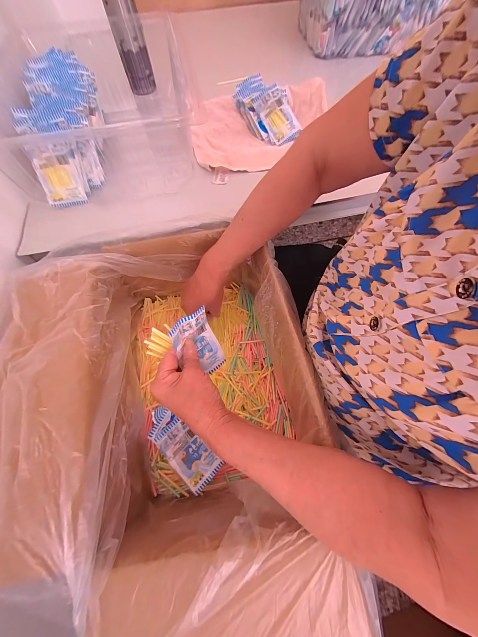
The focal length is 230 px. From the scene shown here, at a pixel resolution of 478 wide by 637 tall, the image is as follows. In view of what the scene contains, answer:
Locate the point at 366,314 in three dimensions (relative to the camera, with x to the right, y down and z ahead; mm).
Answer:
(139, -5, 252)

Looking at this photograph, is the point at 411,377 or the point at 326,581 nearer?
the point at 411,377

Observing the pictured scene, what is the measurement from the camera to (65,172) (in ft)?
1.357

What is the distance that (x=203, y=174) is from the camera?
0.466 metres

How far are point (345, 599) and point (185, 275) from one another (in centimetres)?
45.2

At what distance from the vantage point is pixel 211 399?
0.263 meters

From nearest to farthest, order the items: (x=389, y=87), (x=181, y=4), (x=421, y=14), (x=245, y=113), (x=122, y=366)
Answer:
(x=389, y=87) → (x=122, y=366) → (x=245, y=113) → (x=421, y=14) → (x=181, y=4)

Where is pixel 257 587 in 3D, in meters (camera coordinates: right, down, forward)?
(0.016, 0.235, 0.202)

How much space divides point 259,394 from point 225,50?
1.268 meters

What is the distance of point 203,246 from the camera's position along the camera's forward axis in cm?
40.2

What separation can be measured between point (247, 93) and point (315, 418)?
2.120 ft

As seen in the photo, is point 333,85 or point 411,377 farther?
point 333,85

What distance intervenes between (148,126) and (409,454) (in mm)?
798

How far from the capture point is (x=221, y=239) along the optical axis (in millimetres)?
358

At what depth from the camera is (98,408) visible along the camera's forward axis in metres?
0.254

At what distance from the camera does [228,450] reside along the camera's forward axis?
238 millimetres

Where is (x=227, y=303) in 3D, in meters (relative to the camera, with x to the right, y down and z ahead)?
(-0.025, -0.033, 0.508)

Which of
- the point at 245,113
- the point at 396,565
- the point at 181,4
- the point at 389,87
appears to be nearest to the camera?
the point at 396,565

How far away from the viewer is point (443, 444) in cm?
17.7

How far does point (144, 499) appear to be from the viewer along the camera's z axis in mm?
327

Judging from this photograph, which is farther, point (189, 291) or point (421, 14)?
point (421, 14)

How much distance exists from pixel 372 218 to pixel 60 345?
1.165 feet

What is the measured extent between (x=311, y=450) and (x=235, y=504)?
0.157 metres
